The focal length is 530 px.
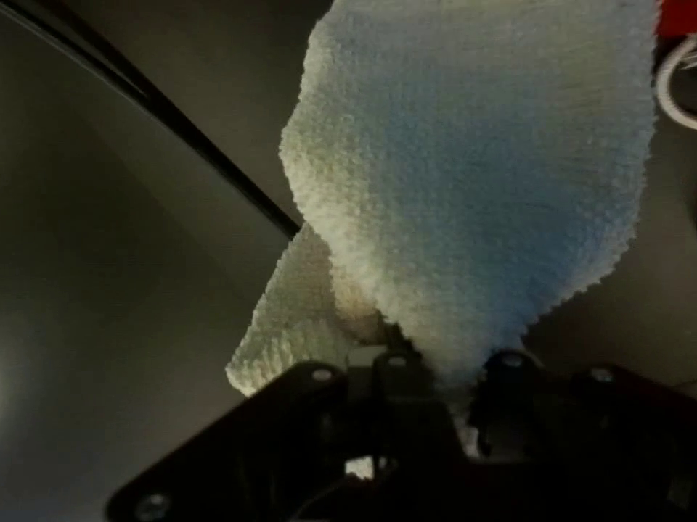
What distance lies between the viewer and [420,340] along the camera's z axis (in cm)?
13.2

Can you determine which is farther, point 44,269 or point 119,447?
point 119,447

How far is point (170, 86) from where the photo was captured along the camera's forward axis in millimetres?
319

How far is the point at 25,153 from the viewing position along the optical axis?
0.366m

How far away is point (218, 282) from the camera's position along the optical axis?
0.409 metres

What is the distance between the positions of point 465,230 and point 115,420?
0.527m

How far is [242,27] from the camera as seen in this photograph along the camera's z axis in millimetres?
292

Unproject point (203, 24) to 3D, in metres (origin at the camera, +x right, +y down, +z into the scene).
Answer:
(-0.081, -0.132, 0.294)

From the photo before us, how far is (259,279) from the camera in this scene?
1.304 ft

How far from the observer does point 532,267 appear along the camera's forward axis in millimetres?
134

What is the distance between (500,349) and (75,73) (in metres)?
0.312

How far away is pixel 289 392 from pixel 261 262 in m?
0.283

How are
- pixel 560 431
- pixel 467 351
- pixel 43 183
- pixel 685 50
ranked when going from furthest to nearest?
pixel 43 183, pixel 685 50, pixel 467 351, pixel 560 431

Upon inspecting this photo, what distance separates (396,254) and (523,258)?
31 mm

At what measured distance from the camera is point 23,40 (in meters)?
0.316

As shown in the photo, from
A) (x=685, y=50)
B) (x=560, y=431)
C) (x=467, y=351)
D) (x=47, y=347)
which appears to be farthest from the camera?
(x=47, y=347)

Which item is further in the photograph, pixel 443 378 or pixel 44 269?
pixel 44 269

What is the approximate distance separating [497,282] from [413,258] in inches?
0.83

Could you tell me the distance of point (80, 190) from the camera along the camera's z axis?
0.377 metres

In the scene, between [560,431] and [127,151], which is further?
[127,151]

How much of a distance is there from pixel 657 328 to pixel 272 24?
31.2cm

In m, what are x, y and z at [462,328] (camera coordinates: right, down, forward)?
(0.027, 0.016, 0.129)

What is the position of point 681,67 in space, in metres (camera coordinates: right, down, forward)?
(0.162, -0.095, 0.267)
